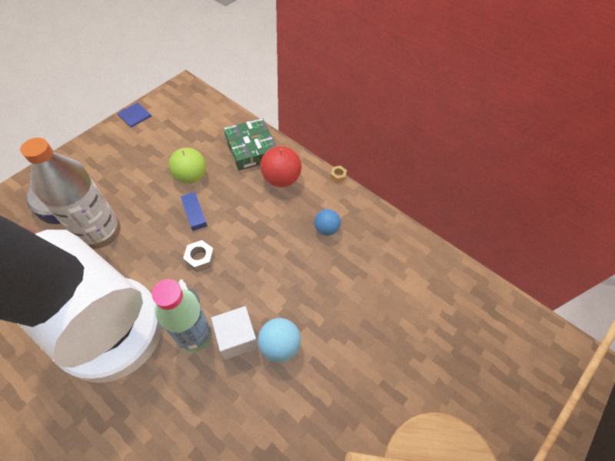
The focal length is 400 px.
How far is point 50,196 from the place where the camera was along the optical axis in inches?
19.61

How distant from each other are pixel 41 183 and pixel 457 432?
1.968 ft

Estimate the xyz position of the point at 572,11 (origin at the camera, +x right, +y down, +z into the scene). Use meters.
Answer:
(0.393, -0.324, 0.590)

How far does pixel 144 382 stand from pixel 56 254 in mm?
231

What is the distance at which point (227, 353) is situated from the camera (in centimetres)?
51.4

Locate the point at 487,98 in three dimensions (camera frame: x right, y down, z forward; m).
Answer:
(0.346, -0.254, 0.766)

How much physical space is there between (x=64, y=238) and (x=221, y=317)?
204mm

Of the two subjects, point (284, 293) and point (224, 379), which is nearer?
point (224, 379)

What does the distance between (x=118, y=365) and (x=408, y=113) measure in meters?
0.765

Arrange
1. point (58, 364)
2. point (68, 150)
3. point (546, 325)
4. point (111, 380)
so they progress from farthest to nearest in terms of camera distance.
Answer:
point (68, 150) > point (546, 325) > point (111, 380) > point (58, 364)

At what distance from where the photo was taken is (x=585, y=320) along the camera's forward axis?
1.377 metres

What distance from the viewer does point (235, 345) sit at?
502 mm

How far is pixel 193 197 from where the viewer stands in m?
0.655

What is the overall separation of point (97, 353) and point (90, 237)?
8.23 inches

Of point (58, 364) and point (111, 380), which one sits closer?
point (58, 364)

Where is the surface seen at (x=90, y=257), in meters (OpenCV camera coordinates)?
(-0.236, 0.030, 0.432)

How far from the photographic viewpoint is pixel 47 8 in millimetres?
2152

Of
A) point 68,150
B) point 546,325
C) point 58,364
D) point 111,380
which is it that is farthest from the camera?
point 68,150

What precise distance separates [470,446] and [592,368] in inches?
8.96

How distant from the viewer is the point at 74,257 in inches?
16.06

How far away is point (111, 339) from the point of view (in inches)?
17.77

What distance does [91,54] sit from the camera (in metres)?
1.971

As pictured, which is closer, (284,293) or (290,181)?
(284,293)
